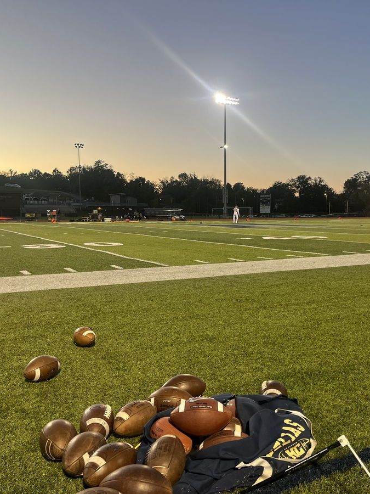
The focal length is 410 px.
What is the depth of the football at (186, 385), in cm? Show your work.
Edges: (168, 380), (204, 392)
Real size ≈ 27.9 cm
Size in the image = √((204 - 168)² + (392 - 380)²) = 38 px
Depth = focal length × real size / size in the image = 410 × 27.9 / 38 = 301.0 cm
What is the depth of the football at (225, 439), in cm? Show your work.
Edges: (199, 447), (247, 434)
Real size ≈ 28.6 cm
Size in the image = √((247 - 199)² + (447 - 434)²) = 50 px
Depth = focal length × real size / size in the image = 410 × 28.6 / 50 = 234.5 cm
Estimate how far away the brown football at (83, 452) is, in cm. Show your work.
Edges: (98, 433), (66, 475)
Real size ≈ 29.5 cm
Size in the image = √((98 - 66)² + (475 - 433)²) = 53 px
Depth = focal length × real size / size in the image = 410 × 29.5 / 53 = 228.2 cm
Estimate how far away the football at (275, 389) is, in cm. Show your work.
Edges: (260, 390), (287, 391)
Real size ≈ 19.6 cm
Size in the image = √((287 - 260)² + (391 - 390)²) = 27 px
Depth = focal length × real size / size in the image = 410 × 19.6 / 27 = 297.6 cm
